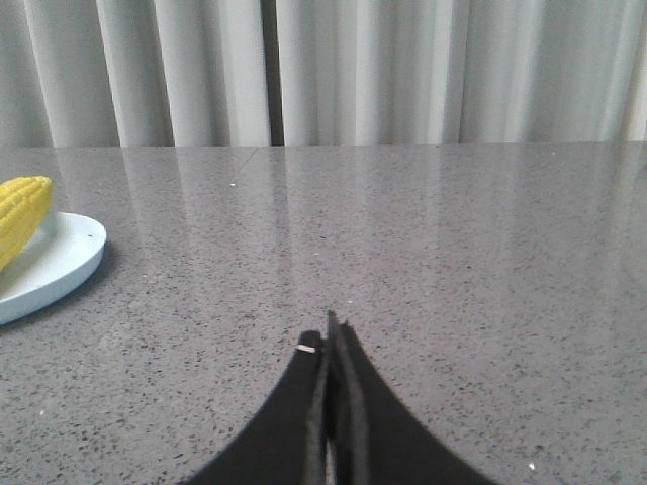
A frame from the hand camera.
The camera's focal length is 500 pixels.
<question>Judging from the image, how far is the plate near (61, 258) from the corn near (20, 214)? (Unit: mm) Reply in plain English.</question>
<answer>About 44 millimeters apart.</answer>
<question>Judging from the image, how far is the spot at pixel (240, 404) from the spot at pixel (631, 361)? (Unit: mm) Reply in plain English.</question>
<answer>About 205 millimeters apart.</answer>
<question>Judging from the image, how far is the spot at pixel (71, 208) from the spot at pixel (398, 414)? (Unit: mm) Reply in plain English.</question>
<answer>About 521 millimeters apart.</answer>
